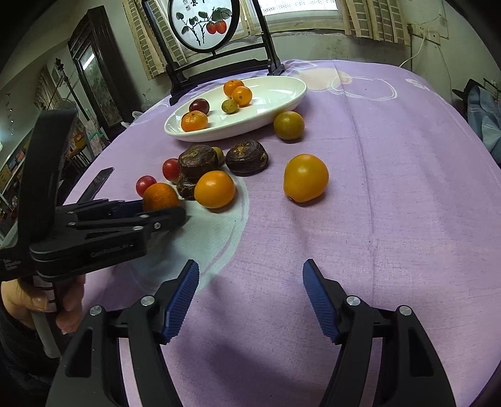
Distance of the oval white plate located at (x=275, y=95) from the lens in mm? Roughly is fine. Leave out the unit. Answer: 312
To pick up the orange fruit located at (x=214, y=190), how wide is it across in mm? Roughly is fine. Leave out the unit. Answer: 36
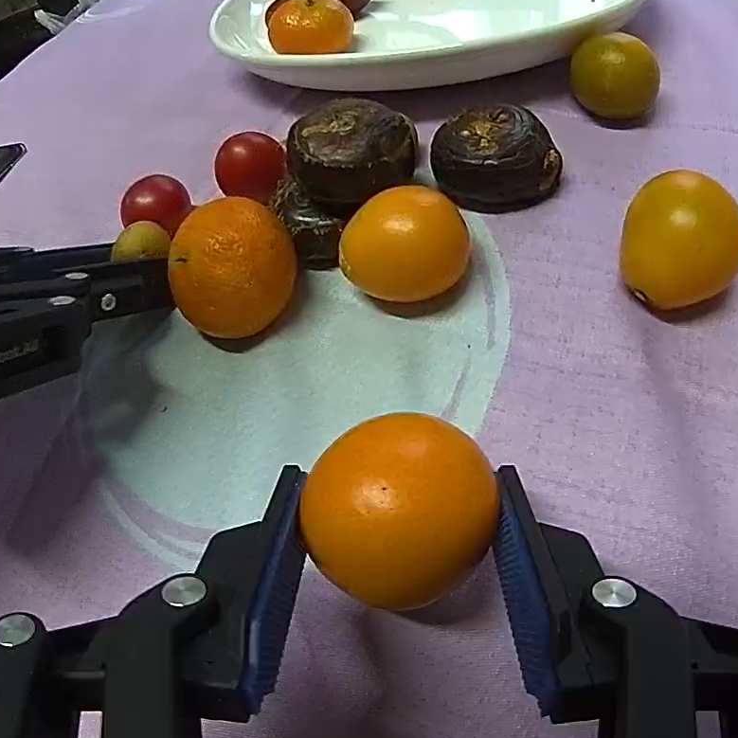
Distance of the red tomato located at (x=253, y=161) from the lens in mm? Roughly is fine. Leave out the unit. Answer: 210
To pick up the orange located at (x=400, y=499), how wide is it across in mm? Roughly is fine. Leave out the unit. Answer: 37
